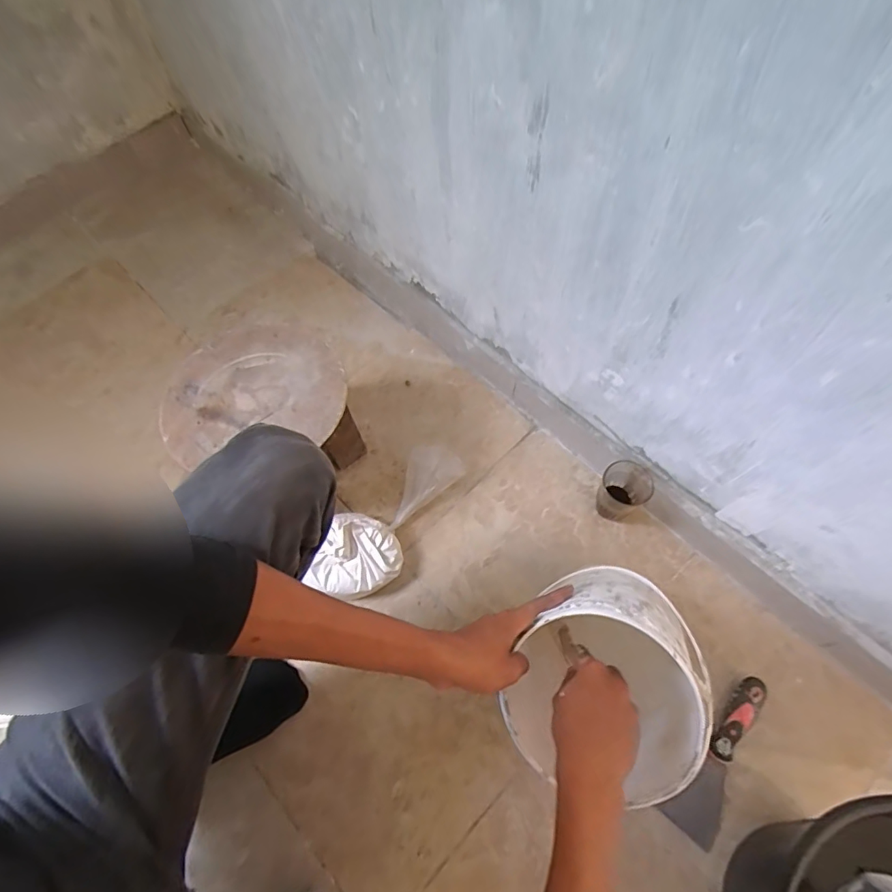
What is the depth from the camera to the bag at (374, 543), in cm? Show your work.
Edge pixels: (431, 445), (333, 597)
Real span across the line of sight: about 26.8 cm
Span in pixels = sqrt((431 - 333)^2 + (597 - 445)^2) = 181 px
Focal length: about 490 px
Depth = focal length * real span / span in pixels = 490 * 26.8 / 181 = 72.6 cm
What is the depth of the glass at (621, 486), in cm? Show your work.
Edge pixels: (621, 459), (621, 519)
Real span across the line of sight: about 8.6 cm
Span in pixels = 519 - 459 = 60 px
Depth = focal length * real span / span in pixels = 490 * 8.6 / 60 = 70.2 cm
